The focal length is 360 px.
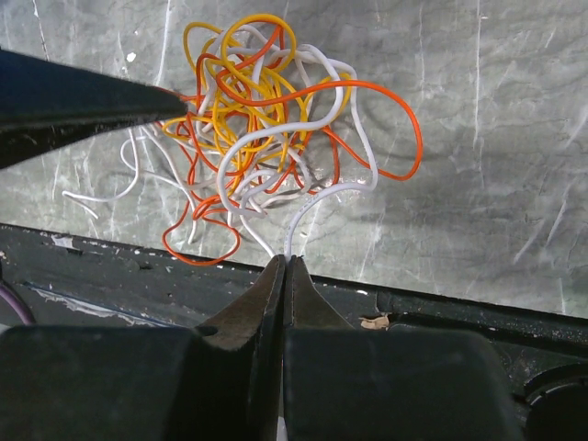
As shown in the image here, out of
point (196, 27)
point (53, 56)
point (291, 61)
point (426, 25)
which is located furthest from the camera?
point (53, 56)

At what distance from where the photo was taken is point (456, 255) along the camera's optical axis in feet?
0.59

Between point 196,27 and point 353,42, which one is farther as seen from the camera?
point 196,27

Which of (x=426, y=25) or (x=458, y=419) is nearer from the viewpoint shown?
(x=458, y=419)

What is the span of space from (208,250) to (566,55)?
22.0cm

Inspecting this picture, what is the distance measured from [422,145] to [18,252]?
0.40 meters

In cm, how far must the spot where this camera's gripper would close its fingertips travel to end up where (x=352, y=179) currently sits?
6.6

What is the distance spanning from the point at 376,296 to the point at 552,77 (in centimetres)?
13.2

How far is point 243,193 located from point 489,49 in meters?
0.14

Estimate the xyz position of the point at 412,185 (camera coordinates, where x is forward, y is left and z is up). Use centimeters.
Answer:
(17.9, -5.5, 1.7)

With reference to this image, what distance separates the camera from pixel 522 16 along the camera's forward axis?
0.465ft

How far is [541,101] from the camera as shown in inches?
5.81

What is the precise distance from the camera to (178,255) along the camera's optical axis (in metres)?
0.26

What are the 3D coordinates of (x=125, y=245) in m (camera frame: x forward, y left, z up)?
(0.289, 0.142, -0.022)

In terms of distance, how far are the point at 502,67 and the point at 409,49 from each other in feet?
0.13

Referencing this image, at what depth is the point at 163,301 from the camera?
0.29m

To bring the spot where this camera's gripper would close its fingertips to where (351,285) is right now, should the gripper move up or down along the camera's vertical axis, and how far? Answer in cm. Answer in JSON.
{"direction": "down", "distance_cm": 2.0}

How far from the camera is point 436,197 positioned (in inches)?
6.94

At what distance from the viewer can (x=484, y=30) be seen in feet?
0.49

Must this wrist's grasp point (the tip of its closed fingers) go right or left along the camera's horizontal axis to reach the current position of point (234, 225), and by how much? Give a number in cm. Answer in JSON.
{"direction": "left", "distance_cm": 3.8}

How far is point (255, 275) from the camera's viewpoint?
0.781 feet

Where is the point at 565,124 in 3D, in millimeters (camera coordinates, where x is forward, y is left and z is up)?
(146, -108, 39)

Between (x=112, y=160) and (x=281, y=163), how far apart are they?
0.493ft

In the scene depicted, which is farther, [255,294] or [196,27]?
[196,27]

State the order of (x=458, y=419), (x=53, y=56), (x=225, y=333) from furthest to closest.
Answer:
(x=53, y=56) → (x=225, y=333) → (x=458, y=419)

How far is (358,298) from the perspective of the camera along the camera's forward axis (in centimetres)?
21.0

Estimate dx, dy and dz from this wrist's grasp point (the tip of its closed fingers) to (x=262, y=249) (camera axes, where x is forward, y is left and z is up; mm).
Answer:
(82, 20, -1)
